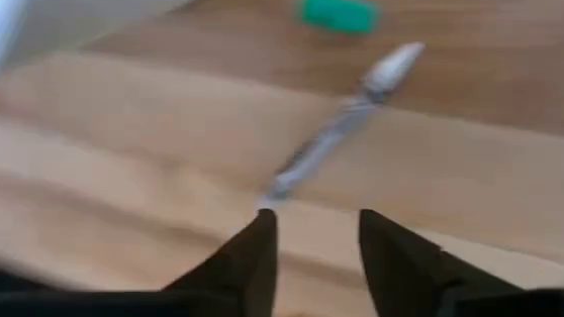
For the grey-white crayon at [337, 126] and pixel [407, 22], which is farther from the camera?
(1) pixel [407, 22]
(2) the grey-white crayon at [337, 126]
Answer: 2
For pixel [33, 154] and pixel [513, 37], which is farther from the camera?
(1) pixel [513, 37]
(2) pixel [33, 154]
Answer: 2
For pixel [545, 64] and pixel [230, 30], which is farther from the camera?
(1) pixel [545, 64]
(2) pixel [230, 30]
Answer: 2
